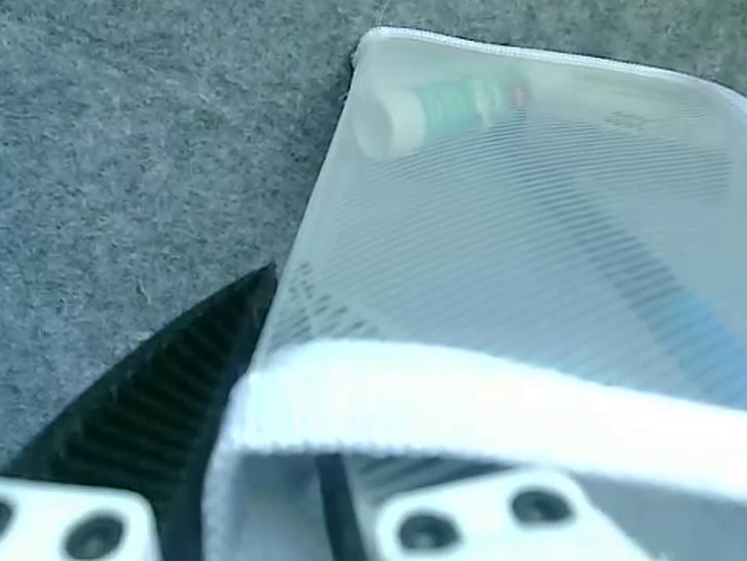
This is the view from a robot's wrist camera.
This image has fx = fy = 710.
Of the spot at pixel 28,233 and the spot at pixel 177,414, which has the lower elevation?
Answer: The spot at pixel 28,233.
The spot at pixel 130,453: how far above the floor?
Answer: About 176 millimetres.
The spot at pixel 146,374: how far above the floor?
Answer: About 161 millimetres.
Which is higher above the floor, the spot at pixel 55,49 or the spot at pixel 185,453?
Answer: The spot at pixel 185,453.
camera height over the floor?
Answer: About 268 millimetres.
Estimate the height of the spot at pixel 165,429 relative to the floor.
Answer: About 171 millimetres.
